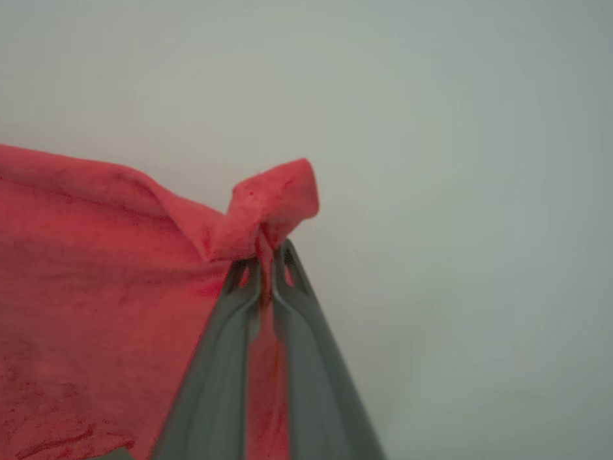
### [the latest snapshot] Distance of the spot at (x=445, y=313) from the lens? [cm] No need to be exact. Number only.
26

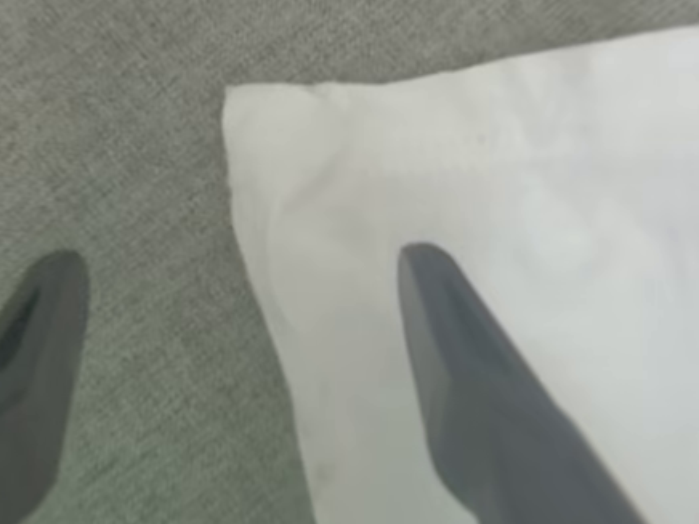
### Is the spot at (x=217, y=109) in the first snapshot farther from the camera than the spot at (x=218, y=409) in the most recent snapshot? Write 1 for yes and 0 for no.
1

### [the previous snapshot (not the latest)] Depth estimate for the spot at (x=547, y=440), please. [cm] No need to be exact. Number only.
32

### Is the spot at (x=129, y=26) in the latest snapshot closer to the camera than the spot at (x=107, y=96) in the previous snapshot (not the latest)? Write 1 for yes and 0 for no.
1

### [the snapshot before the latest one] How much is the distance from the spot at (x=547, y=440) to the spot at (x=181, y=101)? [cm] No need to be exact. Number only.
43

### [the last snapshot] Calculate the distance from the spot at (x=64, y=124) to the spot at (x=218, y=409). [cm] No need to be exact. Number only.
6

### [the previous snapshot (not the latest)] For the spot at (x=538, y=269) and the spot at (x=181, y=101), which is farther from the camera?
spot at (x=538, y=269)

